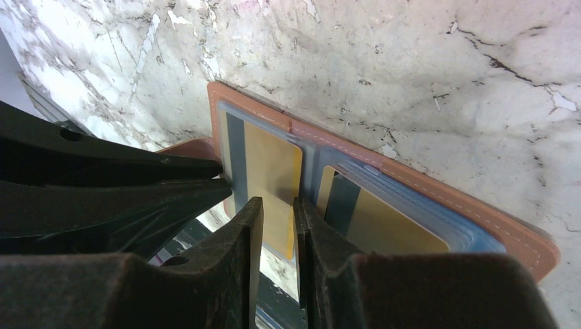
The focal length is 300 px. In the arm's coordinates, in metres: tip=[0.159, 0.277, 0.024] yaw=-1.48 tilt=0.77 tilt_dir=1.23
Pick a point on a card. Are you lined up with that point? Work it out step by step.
Card: pixel (378, 229)
Going straight down, the gripper lands at: (288, 196)
Gap right in the image ≈ 0.050 m
Gap up in the image ≈ 0.011 m, after correcting for the viewing angle (in raw pixels, the point is below the landing spot)
Image right, in the arm's axes = (cos(yaw), sin(yaw)) = (cos(-1.48), sin(-1.48)) = (0.091, -0.996)
Image up, in the arm's axes = (-sin(yaw), cos(yaw)) = (0.996, 0.091)
Move = gap right × image right + gap up × image up = 0.050 × (0.091, -0.996) + 0.011 × (0.996, 0.091) = (0.016, -0.049) m
New position = tip + move = (0.159, 0.277) + (0.016, -0.049) = (0.175, 0.228) m
Length of the move = √(0.016² + (-0.049)²) = 0.052 m
Lined up (within 0.02 m)? 0.052 ≥ 0.02, so no
